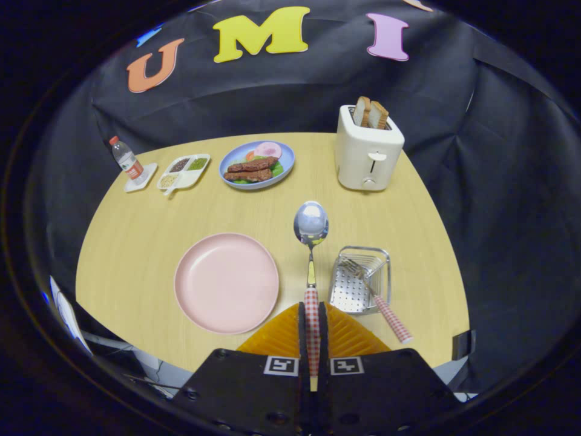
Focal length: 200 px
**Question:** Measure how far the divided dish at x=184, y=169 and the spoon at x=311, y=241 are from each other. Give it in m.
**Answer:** 0.526 metres

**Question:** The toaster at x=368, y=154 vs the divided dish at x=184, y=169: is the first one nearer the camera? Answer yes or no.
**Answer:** yes

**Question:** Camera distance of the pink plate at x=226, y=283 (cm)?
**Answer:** 32.1 centimetres

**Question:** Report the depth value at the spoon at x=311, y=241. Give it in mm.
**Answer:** 194 millimetres

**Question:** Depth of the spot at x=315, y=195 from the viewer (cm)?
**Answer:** 44.7 centimetres

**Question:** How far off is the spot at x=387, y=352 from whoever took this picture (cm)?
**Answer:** 5.7 centimetres

